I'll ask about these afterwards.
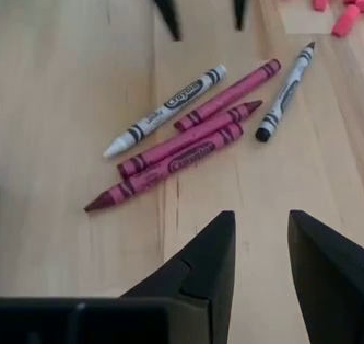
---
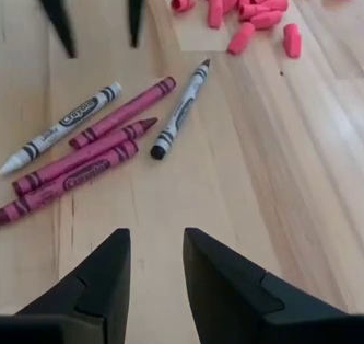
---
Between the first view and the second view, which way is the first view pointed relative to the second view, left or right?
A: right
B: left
B
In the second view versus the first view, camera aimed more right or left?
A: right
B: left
A
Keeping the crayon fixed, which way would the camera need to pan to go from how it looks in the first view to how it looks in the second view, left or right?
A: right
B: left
A
